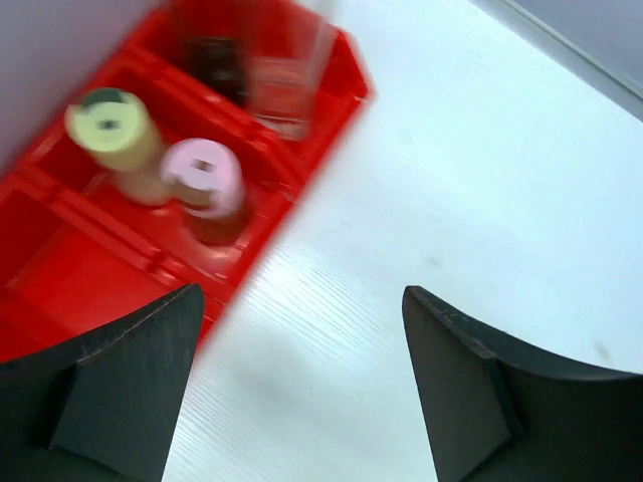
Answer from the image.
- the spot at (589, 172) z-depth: 418 millimetres
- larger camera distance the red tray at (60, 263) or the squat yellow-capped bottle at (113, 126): the red tray
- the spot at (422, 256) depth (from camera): 379 millimetres
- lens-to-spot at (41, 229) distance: 322 millimetres
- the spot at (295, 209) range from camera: 372 millimetres
